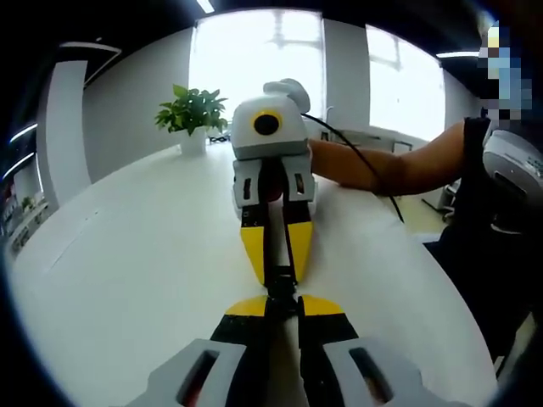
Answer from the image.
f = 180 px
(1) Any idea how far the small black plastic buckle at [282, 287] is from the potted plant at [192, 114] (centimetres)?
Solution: 80.9
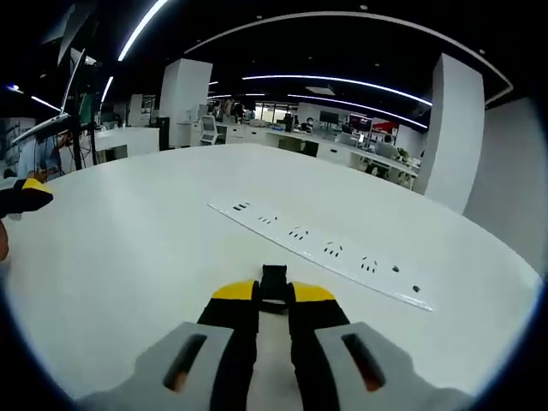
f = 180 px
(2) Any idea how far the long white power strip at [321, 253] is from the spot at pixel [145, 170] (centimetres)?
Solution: 38.0
